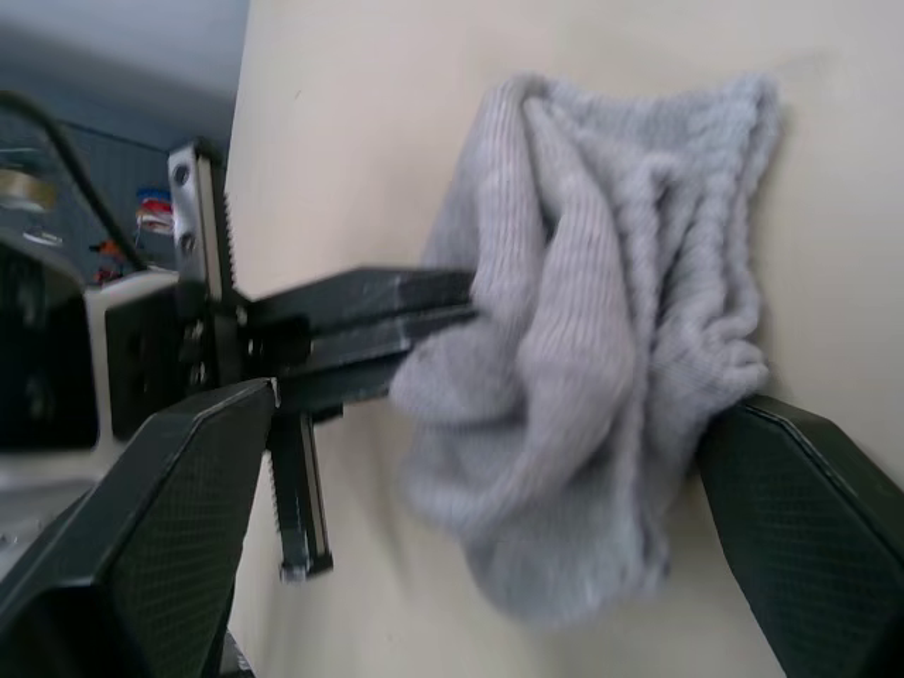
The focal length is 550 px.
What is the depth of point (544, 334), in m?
0.07
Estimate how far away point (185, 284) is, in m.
0.13
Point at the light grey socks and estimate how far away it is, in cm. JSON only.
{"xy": [593, 310], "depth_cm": 7.5}
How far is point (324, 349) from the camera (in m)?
0.13
